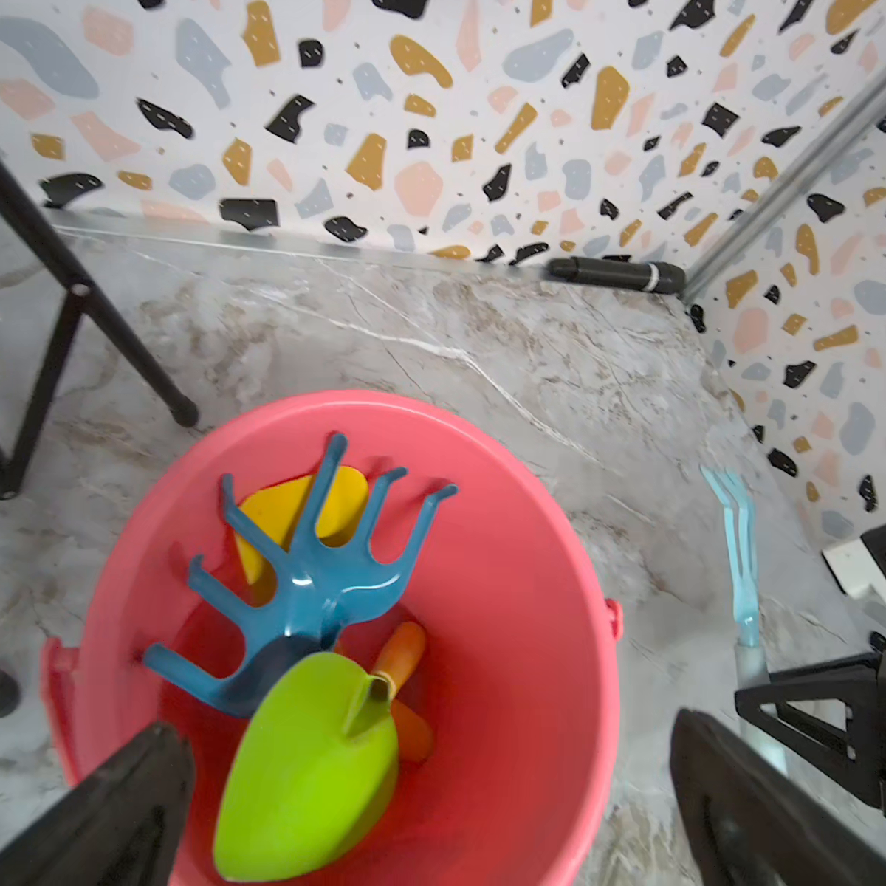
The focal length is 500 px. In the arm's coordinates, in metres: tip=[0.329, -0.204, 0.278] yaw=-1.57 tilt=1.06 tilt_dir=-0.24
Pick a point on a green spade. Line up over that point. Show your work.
Green spade: at (306, 774)
Going straight down, the gripper lands at: (305, 764)
Gap right in the image ≈ 0.001 m
Gap up in the image ≈ -0.003 m
Image right, in the arm's axes = (cos(yaw), sin(yaw)) = (cos(-1.57), sin(-1.57)) = (0.001, -1.000)
Image up, in the arm's axes = (-sin(yaw), cos(yaw)) = (1.000, 0.001)
Move = gap right * image right + gap up * image up = 0.001 * (0.001, -1.000) + (-0.003) * (1.000, 0.001) = (-0.003, -0.001) m
Goal = tip + move = (0.329, -0.204) + (-0.003, -0.001) = (0.326, -0.205) m
Length of the move = sqrt((-0.003)^2 + (-0.001)^2) = 0.003 m
Lined up before the move (within 0.02 m)? 0.003 < 0.02, so yes
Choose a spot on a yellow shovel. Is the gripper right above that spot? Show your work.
Yellow shovel: at (341, 498)
Going straight down, the gripper lands at: (305, 764)
Gap right in the image ≈ 0.006 m
Gap up in the image ≈ 0.117 m
Image right, in the arm's axes = (cos(yaw), sin(yaw)) = (cos(-1.57), sin(-1.57)) = (0.001, -1.000)
Image up, in the arm's axes = (-sin(yaw), cos(yaw)) = (1.000, 0.001)
Move = gap right * image right + gap up * image up = 0.006 * (0.001, -1.000) + 0.117 * (1.000, 0.001) = (0.117, -0.006) m
Goal = tip + move = (0.329, -0.204) + (0.117, -0.006) = (0.446, -0.210) m
Length of the move = sqrt(0.117^2 + (-0.006)^2) = 0.117 m
Lined up (within 0.02 m)? 0.117 >= 0.02, so no
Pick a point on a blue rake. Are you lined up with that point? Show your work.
Blue rake: at (314, 567)
Going straight down, the gripper lands at: (305, 764)
Gap right in the image ≈ -0.002 m
Gap up in the image ≈ 0.084 m
Image right, in the arm's axes = (cos(yaw), sin(yaw)) = (cos(-1.57), sin(-1.57)) = (0.001, -1.000)
Image up, in the arm's axes = (-sin(yaw), cos(yaw)) = (1.000, 0.001)
Move = gap right * image right + gap up * image up = -0.002 * (0.001, -1.000) + 0.084 * (1.000, 0.001) = (0.084, 0.002) m
Goal = tip + move = (0.329, -0.204) + (0.084, 0.002) = (0.413, -0.202) m
Length of the move = sqrt(0.084^2 + 0.002^2) = 0.084 m
Lined up (within 0.02 m)? 0.084 >= 0.02, so no
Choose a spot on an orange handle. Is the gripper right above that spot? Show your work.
Orange handle: at (400, 653)
Going straight down, the gripper lands at: (305, 764)
Gap right in the image ≈ 0.067 m
Gap up in the image ≈ 0.060 m
Image right, in the arm's axes = (cos(yaw), sin(yaw)) = (cos(-1.57), sin(-1.57)) = (0.001, -1.000)
Image up, in the arm's axes = (-sin(yaw), cos(yaw)) = (1.000, 0.001)
Move = gap right * image right + gap up * image up = 0.067 * (0.001, -1.000) + 0.060 * (1.000, 0.001) = (0.060, -0.067) m
Goal = tip + move = (0.329, -0.204) + (0.060, -0.067) = (0.389, -0.271) m
Length of the move = sqrt(0.060^2 + (-0.067)^2) = 0.090 m
Lined up (within 0.02 m)? 0.090 >= 0.02, so no
